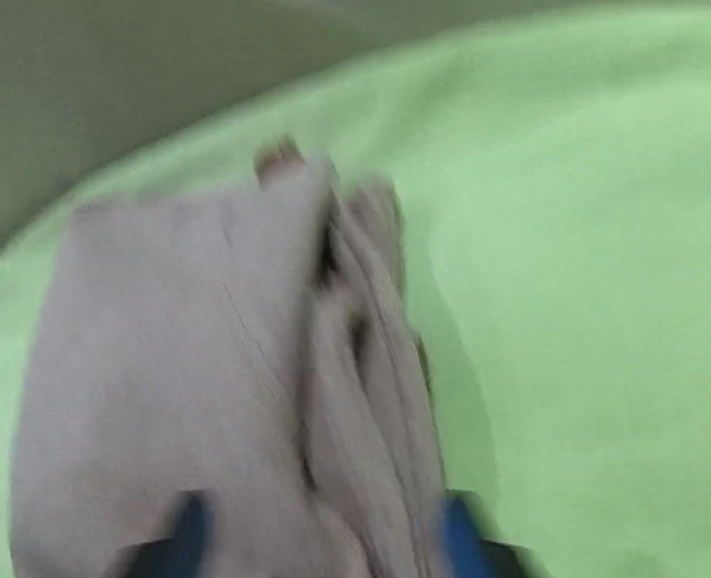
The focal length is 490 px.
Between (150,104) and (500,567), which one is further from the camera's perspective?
(150,104)

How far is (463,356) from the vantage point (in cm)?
20.9

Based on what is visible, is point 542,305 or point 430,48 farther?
point 430,48

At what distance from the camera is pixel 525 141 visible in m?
0.265

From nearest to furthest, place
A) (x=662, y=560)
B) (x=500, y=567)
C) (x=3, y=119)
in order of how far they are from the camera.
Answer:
(x=500, y=567)
(x=662, y=560)
(x=3, y=119)

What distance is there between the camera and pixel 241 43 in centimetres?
31.9

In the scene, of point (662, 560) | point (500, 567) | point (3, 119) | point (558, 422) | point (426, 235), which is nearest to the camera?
point (500, 567)

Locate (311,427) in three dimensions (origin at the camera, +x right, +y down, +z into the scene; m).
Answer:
(-0.016, 0.051, 0.178)

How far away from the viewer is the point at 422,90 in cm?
30.3

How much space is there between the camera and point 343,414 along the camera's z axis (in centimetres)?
17.8

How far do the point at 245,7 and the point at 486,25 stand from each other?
168 millimetres

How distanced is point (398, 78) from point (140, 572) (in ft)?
1.026

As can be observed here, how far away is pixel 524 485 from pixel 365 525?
62mm

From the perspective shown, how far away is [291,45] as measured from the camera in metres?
0.324

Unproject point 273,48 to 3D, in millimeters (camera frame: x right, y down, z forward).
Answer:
(-56, -176, 324)

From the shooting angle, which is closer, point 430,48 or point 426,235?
point 426,235

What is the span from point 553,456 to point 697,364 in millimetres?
75

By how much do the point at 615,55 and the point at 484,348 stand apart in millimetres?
242

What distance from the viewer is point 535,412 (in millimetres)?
185

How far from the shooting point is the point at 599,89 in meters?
0.268

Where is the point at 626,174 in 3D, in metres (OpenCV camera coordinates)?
(0.142, -0.067, 0.231)

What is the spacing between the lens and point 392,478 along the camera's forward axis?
0.166 meters

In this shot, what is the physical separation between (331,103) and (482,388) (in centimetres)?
20.2
